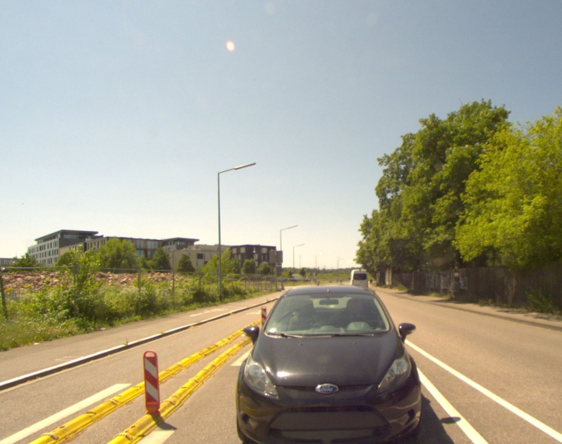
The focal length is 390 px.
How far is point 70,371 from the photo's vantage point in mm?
7599

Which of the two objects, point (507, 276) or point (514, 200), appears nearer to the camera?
point (514, 200)

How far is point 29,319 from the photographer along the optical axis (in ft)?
44.0

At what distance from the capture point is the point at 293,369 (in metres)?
3.22

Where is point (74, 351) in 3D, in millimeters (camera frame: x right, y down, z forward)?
(-4789, 3115, 9634)

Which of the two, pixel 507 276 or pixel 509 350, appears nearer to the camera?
pixel 509 350

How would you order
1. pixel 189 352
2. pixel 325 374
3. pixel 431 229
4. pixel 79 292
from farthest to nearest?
1. pixel 431 229
2. pixel 79 292
3. pixel 189 352
4. pixel 325 374

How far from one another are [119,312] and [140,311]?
1042 mm

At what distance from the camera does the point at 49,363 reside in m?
8.32

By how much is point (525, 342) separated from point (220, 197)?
19.9 m

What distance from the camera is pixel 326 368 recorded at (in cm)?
319

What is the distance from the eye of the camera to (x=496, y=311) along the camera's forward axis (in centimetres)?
1610

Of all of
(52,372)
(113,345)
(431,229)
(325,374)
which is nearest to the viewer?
(325,374)

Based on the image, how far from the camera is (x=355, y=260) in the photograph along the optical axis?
64894 millimetres

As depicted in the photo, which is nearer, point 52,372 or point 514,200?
point 52,372

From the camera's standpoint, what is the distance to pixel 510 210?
14267 mm

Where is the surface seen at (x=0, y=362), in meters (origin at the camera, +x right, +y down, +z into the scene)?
(-5.70, 2.96, 8.62)

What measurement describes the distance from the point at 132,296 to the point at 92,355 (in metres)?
7.01

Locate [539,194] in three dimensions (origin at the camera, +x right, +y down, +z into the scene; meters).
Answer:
(9.64, -1.08, 13.34)

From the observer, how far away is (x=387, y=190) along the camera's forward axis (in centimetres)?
3438

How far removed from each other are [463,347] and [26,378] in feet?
28.8

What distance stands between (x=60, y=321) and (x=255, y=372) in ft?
35.7

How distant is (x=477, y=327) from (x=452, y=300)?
39.1 ft
